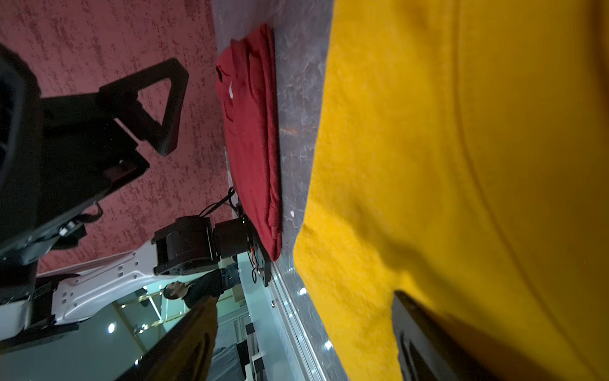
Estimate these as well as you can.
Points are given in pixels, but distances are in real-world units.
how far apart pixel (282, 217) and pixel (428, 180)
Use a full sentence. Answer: The Euclidean distance from pixel (282, 217) to pixel (428, 180) measures 0.181 m.
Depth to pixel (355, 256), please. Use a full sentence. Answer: The photo places pixel (355, 256) at a depth of 0.117 m.
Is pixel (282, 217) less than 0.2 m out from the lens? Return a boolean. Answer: False
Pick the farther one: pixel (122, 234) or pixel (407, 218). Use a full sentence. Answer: Of pixel (122, 234) and pixel (407, 218), the camera is farther from pixel (122, 234).
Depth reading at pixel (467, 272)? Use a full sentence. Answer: The z-distance from the camera to pixel (467, 272) is 0.067 m.
